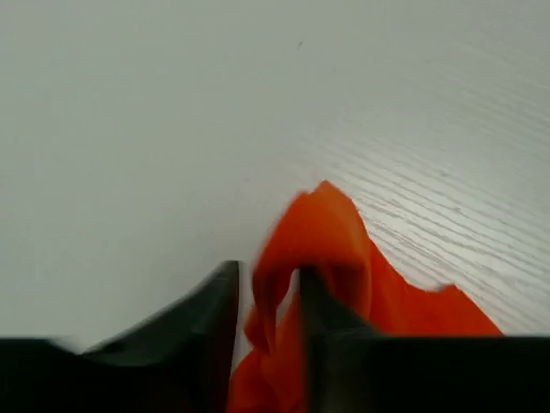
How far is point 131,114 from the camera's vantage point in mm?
256

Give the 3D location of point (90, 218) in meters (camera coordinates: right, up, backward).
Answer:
(-0.109, -0.007, -0.250)

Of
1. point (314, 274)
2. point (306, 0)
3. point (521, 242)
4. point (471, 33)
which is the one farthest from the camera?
point (306, 0)

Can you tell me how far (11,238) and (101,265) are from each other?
0.216 feet

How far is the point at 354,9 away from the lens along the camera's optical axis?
0.236 m

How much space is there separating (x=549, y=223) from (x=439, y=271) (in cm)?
5.7

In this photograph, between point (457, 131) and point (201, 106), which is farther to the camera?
point (201, 106)

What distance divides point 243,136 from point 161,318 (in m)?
0.158

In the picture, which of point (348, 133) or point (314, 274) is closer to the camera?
point (314, 274)

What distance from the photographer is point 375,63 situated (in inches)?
8.99

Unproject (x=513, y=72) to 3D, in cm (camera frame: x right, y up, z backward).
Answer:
(12.1, 6.8, -21.3)

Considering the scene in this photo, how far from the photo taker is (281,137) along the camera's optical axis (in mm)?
233

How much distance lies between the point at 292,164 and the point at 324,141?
21mm

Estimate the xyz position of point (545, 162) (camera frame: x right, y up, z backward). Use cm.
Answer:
(13.2, 2.1, -20.2)

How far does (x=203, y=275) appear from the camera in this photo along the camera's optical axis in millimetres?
230

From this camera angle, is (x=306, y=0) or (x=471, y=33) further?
(x=306, y=0)

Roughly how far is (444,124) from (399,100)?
27 millimetres

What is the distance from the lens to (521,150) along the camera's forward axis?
8.09 inches

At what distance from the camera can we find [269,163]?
9.13 inches

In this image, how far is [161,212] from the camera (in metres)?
0.241

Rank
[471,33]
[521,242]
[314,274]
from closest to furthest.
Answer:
[314,274] → [521,242] → [471,33]

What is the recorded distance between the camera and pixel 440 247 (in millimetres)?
206

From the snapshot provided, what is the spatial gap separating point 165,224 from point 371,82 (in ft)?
0.452
